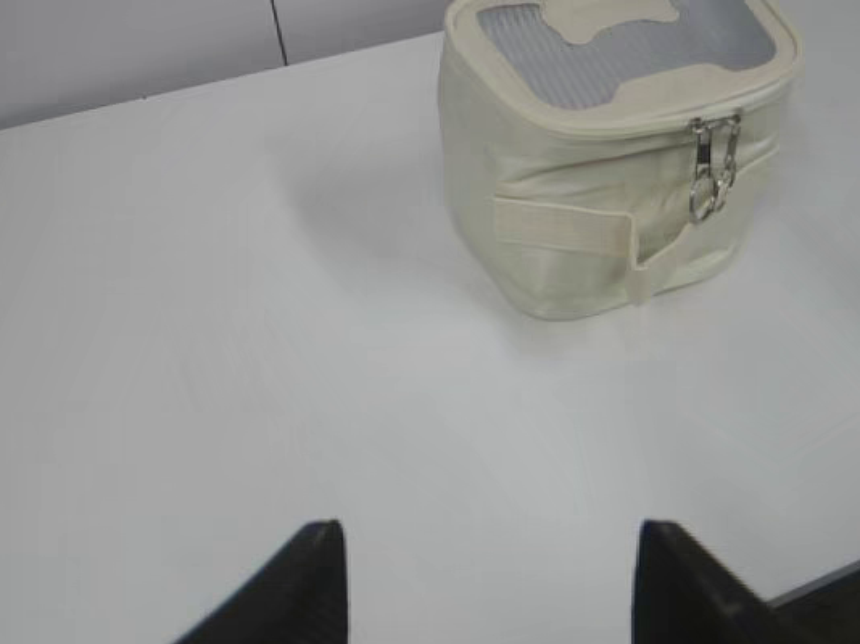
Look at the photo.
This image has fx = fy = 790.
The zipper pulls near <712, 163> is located 342mm from the end effector's fingertips.
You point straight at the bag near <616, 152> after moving 64mm right and 33mm up.
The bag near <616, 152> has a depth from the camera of 375mm.
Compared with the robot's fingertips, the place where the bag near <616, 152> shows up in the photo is higher.
